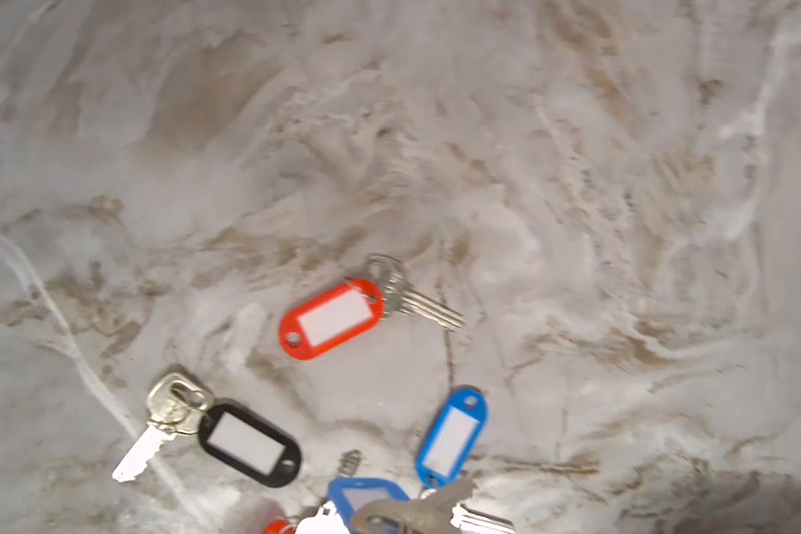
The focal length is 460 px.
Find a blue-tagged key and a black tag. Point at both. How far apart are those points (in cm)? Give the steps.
Blue-tagged key: pixel (461, 419), depth ≈ 22.1 cm
Black tag: pixel (236, 437), depth ≈ 20.4 cm
Offset across the image ≈ 10.1 cm
Depth offset = 22.1 - 20.4 = 1.7 cm
Straight-line distance = √(offset across the image² + depth offset²) = √(10.1² + 1.7²) = 10.2 cm
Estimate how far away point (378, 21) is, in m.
0.194
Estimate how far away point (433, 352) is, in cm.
21.7
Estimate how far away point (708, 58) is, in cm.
21.9
